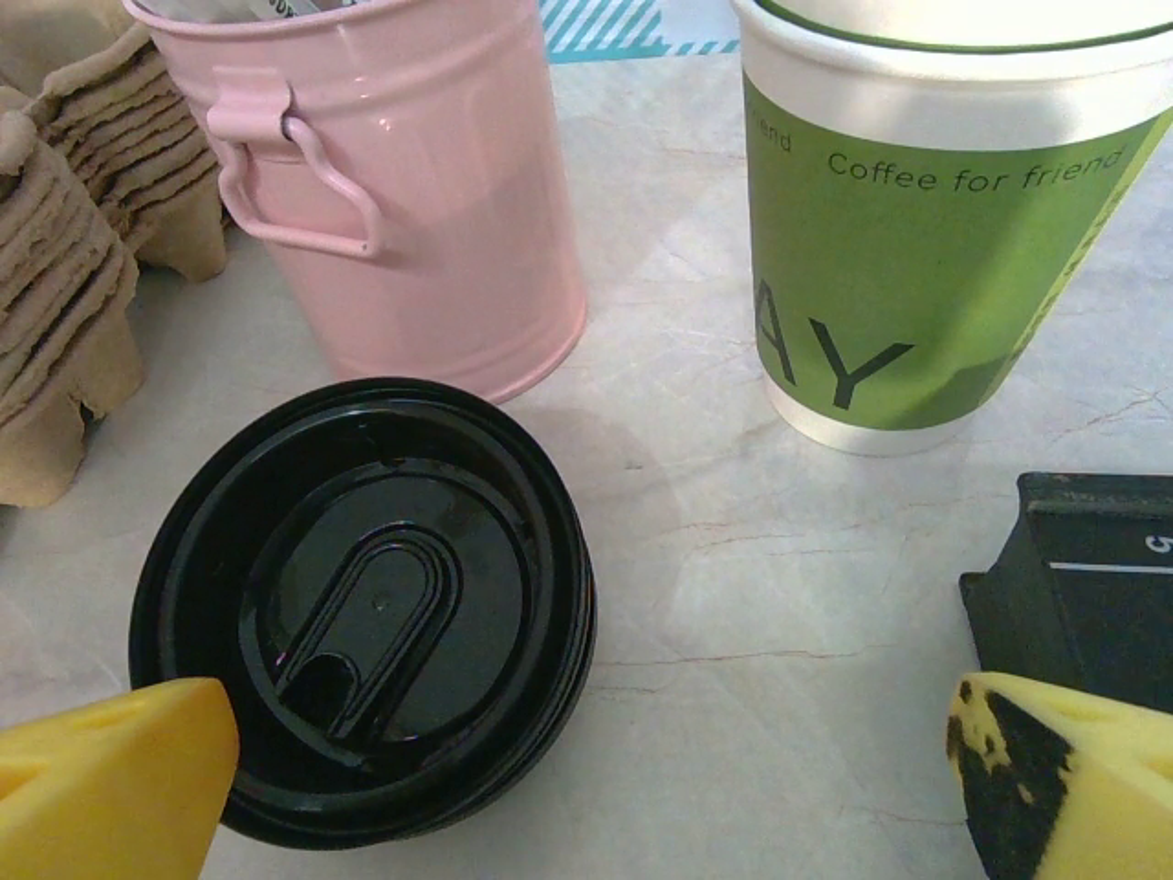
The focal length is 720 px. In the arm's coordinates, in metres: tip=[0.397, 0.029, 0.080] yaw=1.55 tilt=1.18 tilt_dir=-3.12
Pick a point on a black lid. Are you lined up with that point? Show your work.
Black lid: at (369, 615)
Where the gripper would land if it went straight down: (622, 841)
Error right in the image ≈ -0.051 m
Error up in the image ≈ 0.039 m
Image right, in the arm's axes = (cos(yaw), sin(yaw)) = (cos(1.55), sin(1.55)) = (0.021, 1.000)
Image up, in the arm's axes = (-sin(yaw), cos(yaw)) = (-1.000, 0.021)
Move = error right × image right + error up × image up = -0.051 × (0.021, 1.000) + 0.039 × (-1.000, 0.021) = (-0.040, -0.050) m
Target = tip + move = (0.397, 0.029) + (-0.040, -0.050) = (0.357, -0.021) m
Distance to move = √((-0.040)² + (-0.050)²) = 0.064 m
Lined up (within 0.02 m)? 0.064 ≥ 0.02, so no
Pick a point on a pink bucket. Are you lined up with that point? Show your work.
Pink bucket: at (413, 184)
Where the gripper would land if it went straight down: (622, 841)
Error right in the image ≈ -0.038 m
Error up in the image ≈ 0.117 m
Image right, in the arm's axes = (cos(yaw), sin(yaw)) = (cos(1.55), sin(1.55)) = (0.021, 1.000)
Image up, in the arm's axes = (-sin(yaw), cos(yaw)) = (-1.000, 0.021)
Move = error right × image right + error up × image up = -0.038 × (0.021, 1.000) + 0.117 × (-1.000, 0.021) = (-0.118, -0.036) m
Target = tip + move = (0.397, 0.029) + (-0.118, -0.036) = (0.279, -0.007) m
Distance to move = √((-0.118)² + (-0.036)²) = 0.123 m
Lined up (within 0.02 m)? 0.123 ≥ 0.02, so no
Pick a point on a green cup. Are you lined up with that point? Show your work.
Green cup: at (917, 241)
Where the gripper would land if it went straight down: (622, 841)
Error right in the image ≈ 0.063 m
Error up in the image ≈ 0.082 m
Image right, in the arm's axes = (cos(yaw), sin(yaw)) = (cos(1.55), sin(1.55)) = (0.021, 1.000)
Image up, in the arm's axes = (-sin(yaw), cos(yaw)) = (-1.000, 0.021)
Move = error right × image right + error up × image up = 0.063 × (0.021, 1.000) + 0.082 × (-1.000, 0.021) = (-0.081, 0.065) m
Target = tip + move = (0.397, 0.029) + (-0.081, 0.065) = (0.316, 0.094) m
Distance to move = √((-0.081)² + 0.065²) = 0.104 m
Lined up (within 0.02 m)? 0.104 ≥ 0.02, so no
